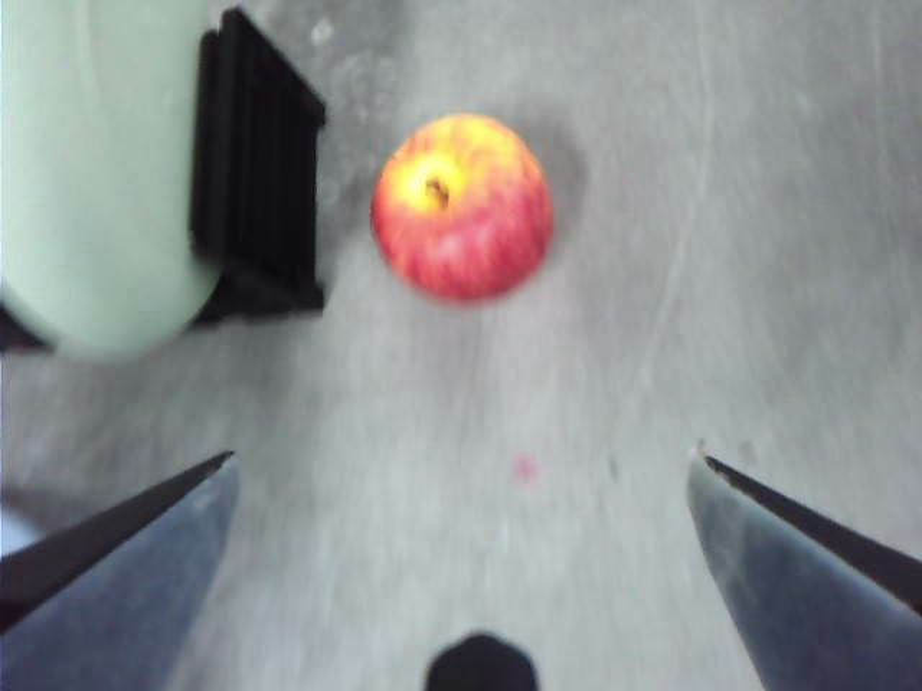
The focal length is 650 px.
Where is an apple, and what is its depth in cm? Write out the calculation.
Position in the image: (463, 206)
Edge pixels: (407, 140), (519, 284)
Apparent size = sqrt((519 - 407)^2 + (284 - 140)^2) = 182 px
True size ≈ 7.5 cm
Distance from the camera = focal length * true size / apparent size = 650 * 7.5 / 182 = 26.8 cm
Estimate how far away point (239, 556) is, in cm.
31.1
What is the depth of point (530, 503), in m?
0.28
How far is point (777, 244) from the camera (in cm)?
27.5
